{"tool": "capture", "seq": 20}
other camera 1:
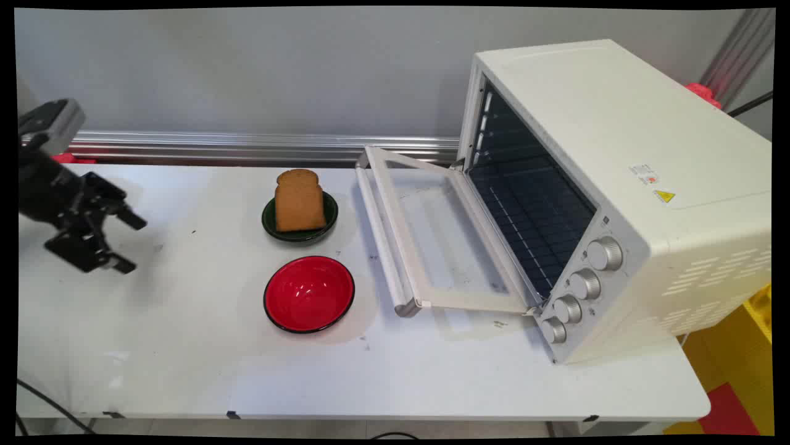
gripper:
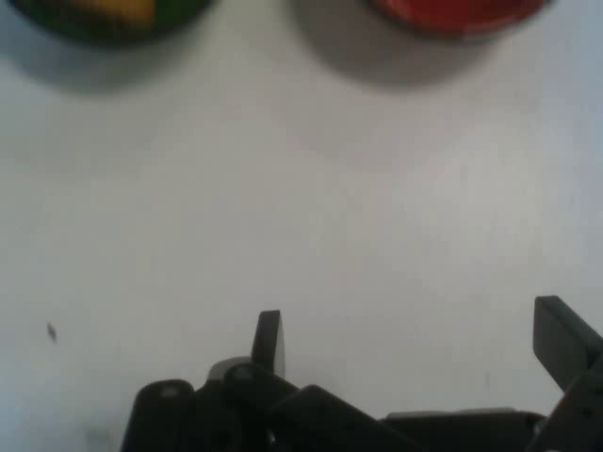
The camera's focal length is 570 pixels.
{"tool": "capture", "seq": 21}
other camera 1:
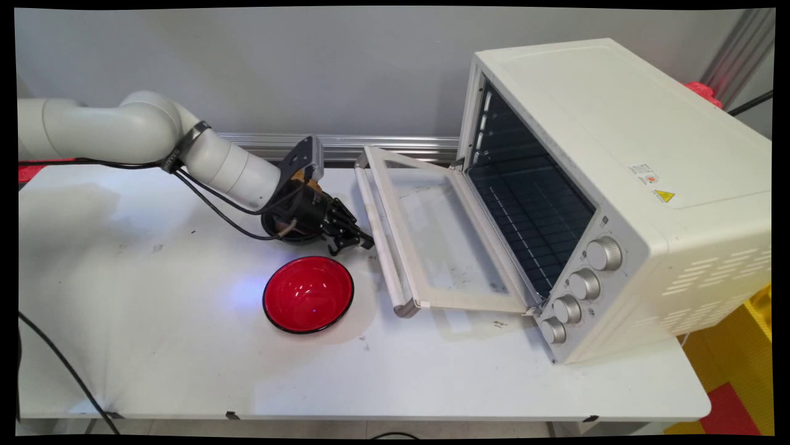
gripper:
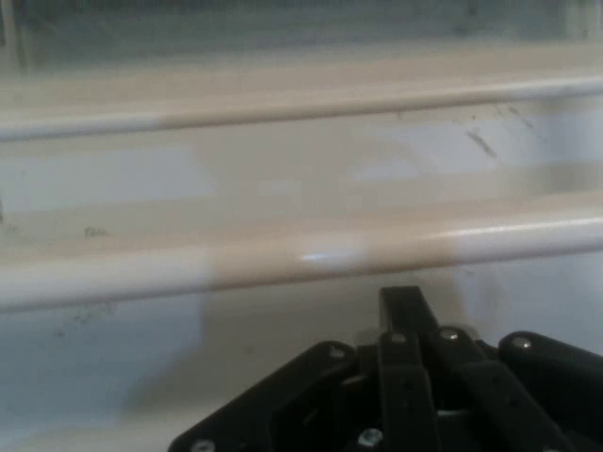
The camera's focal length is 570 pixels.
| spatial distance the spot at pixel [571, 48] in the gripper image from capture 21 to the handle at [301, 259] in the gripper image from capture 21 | 0.295 meters |
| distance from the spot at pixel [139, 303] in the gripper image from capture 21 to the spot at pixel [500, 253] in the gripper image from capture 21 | 0.184 meters |
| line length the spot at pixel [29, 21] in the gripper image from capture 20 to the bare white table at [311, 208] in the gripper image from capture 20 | 0.188 meters |
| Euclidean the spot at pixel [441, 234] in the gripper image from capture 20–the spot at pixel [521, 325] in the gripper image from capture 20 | 0.075 meters |
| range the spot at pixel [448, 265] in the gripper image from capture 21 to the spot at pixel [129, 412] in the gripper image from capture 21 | 0.167 meters |
